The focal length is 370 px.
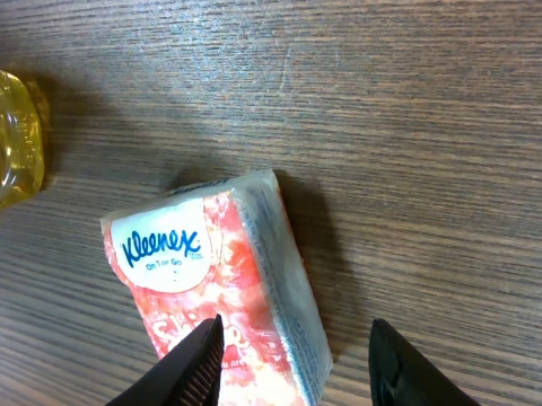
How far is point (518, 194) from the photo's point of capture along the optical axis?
0.087 m

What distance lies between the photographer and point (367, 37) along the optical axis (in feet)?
0.298

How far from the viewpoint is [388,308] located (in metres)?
0.112

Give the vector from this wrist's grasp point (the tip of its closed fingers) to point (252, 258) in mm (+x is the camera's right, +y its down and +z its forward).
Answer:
(-11, -20, 1)

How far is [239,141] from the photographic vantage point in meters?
0.116

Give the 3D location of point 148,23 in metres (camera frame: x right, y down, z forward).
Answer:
(-0.038, -0.056, 0.117)

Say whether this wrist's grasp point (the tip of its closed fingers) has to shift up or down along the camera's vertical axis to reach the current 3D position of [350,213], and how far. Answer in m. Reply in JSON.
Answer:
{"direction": "up", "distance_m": 0.031}

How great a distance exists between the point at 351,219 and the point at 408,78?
42mm

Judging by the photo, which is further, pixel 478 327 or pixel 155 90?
pixel 155 90

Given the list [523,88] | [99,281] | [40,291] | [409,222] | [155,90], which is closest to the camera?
[523,88]

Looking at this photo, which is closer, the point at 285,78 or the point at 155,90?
the point at 285,78

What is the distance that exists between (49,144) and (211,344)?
0.118 m

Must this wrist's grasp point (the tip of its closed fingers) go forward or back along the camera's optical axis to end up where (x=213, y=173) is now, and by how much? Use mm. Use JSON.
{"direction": "forward", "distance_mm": 29}

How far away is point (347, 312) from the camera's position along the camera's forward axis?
119mm

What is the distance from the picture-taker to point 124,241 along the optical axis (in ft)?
0.360

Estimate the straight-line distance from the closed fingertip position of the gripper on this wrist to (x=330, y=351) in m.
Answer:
0.036

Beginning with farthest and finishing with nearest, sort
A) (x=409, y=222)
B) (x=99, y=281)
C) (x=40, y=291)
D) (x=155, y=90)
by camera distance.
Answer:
1. (x=40, y=291)
2. (x=99, y=281)
3. (x=155, y=90)
4. (x=409, y=222)

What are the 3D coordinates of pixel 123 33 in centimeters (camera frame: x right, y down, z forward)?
(-4.8, -5.5, 12.2)

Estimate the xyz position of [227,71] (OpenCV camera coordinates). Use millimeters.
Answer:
(-13, -39, 110)

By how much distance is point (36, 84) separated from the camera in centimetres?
14.6

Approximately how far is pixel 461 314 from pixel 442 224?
0.028 m

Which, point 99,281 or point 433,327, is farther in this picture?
point 99,281

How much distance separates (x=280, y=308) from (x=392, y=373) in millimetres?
36

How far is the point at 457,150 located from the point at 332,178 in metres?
0.034

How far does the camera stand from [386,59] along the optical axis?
9.0cm

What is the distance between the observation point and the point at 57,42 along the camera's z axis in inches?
5.32
